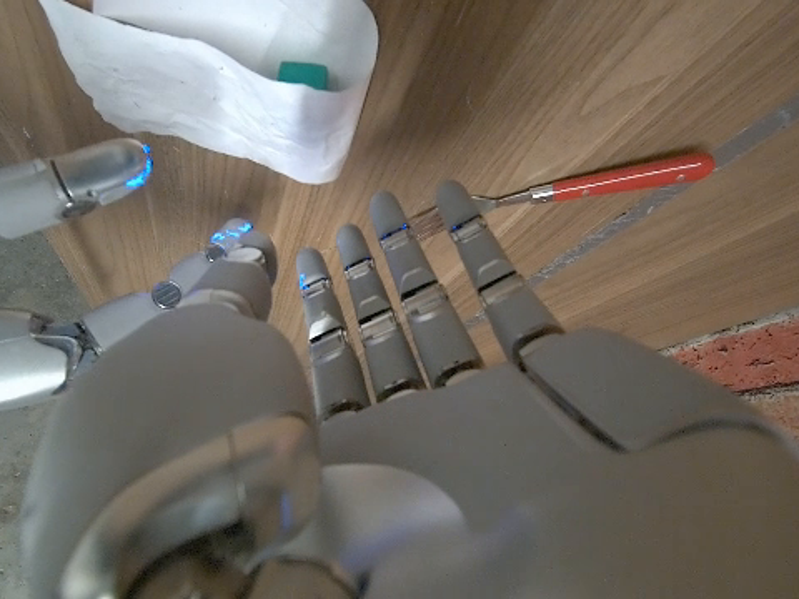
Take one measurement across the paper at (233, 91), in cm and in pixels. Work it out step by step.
Physical size ≈ 16.6 cm
Edge pixels: (84, 91), (365, 91)
Size in pixels = 365 − 84 = 281 px
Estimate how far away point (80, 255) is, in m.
0.392
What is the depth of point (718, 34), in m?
0.177
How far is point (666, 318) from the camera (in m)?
0.419
